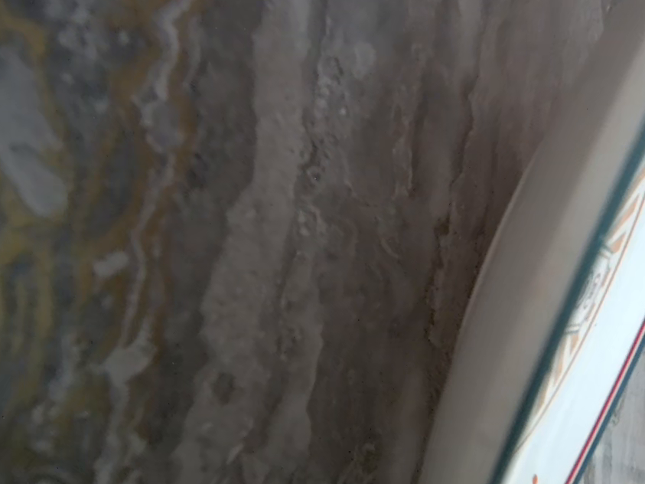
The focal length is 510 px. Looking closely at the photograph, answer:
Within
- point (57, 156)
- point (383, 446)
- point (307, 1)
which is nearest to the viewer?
point (57, 156)

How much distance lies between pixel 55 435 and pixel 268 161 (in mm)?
45

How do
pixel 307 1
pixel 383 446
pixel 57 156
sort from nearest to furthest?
pixel 57 156
pixel 307 1
pixel 383 446

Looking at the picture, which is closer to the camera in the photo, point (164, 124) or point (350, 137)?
point (164, 124)

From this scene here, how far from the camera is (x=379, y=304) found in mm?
108

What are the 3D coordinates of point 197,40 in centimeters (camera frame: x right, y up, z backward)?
(-1.6, 2.5, -7.6)

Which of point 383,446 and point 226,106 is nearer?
point 226,106

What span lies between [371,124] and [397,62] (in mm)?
14

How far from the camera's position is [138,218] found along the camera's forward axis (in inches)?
2.87

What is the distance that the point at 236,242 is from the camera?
0.272ft

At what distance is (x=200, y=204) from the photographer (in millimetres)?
79

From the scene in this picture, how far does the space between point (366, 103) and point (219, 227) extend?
38mm

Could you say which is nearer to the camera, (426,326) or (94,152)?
(94,152)

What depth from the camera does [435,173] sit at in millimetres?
117

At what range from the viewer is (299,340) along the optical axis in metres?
0.094

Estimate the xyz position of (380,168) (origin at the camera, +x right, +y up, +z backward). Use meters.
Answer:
(0.012, 0.013, -0.104)

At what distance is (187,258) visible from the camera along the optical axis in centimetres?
7.8

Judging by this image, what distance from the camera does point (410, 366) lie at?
0.385ft

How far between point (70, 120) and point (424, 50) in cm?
7.1

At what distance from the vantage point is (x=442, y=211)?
12.1cm

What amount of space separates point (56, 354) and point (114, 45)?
0.117 ft

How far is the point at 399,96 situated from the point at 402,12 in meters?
0.015

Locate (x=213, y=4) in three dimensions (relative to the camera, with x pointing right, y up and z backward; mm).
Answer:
(-14, 30, -78)
